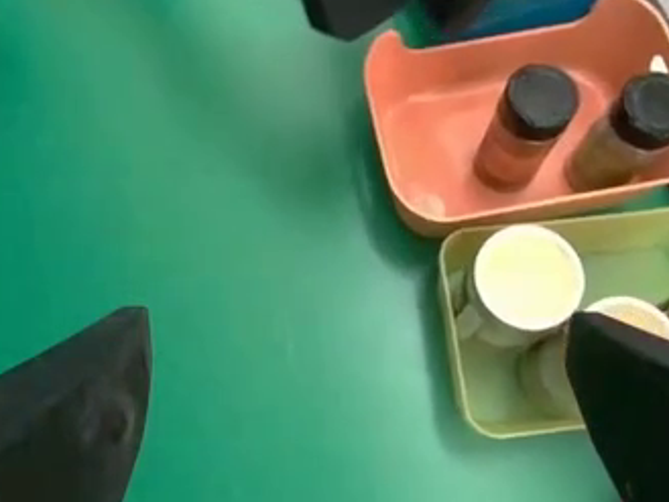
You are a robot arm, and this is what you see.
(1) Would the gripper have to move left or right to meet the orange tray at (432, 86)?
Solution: Right, I think.
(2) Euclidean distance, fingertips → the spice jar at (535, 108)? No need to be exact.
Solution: Roughly 33 cm.
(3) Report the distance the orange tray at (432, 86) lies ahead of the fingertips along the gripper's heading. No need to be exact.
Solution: 42 cm or so.
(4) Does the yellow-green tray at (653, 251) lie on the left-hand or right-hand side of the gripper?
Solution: Hmm, right.
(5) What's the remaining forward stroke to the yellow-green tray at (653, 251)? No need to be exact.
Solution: 33 cm from the fingertips.
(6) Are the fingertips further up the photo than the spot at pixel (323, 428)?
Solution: Yes.
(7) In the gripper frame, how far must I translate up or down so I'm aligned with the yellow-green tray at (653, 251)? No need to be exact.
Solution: The gripper should go 13 cm down.
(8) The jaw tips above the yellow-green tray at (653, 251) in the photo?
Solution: No.
